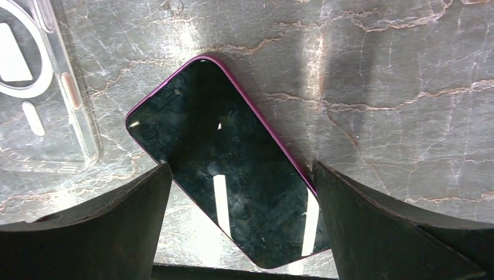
Query: How much left-right adjustment before the fingers are lined up with the pink case located at (203,56)?
Result: My estimate is 19 mm left.
Query: What advance is still needed to bring the fingertips level with the pink case located at (203,56)?
Result: Approx. 30 mm.
Query: how far left or right do the fingers have to go to be in line with the phone case located at (46,133)
Result: Probably 127 mm left.
